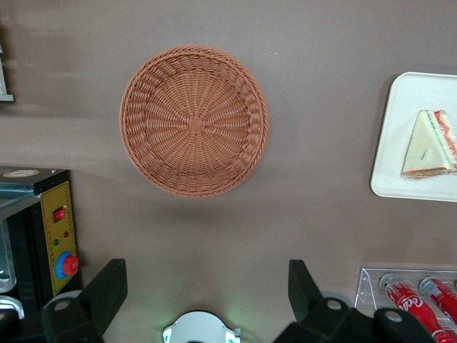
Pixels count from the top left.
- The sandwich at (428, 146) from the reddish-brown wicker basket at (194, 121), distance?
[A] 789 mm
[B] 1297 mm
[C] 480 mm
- C
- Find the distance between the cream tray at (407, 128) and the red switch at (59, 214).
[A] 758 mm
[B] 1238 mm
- A
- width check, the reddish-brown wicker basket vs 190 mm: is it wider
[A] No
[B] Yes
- B
